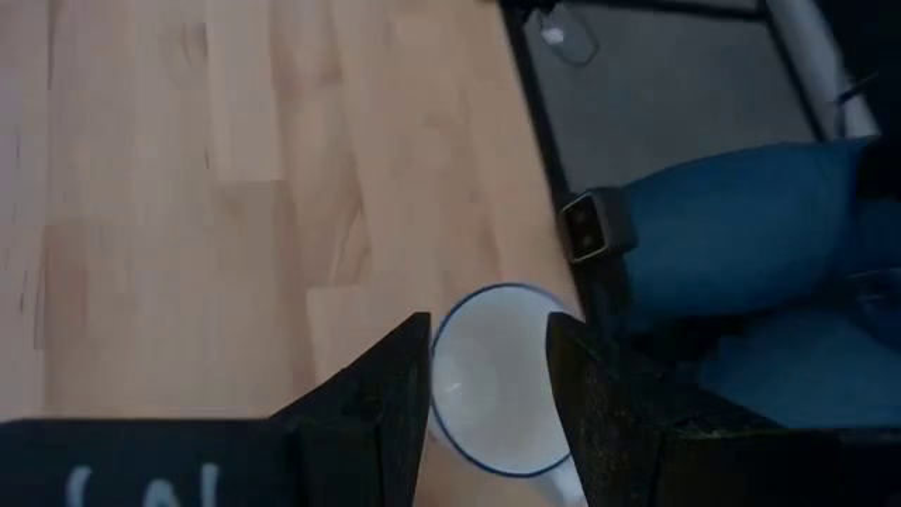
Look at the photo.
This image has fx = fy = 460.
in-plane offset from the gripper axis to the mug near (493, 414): 0.01 m right, then 0.08 m down
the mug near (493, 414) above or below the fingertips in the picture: below
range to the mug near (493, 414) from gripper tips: 0.11 m
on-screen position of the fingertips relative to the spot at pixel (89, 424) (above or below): above
